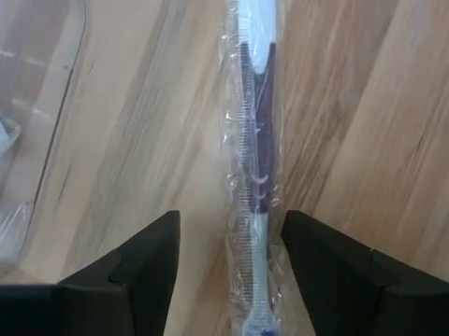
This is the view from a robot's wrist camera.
range to the wrapped purple toothbrush at (253, 177) from gripper tips (mm) = 20
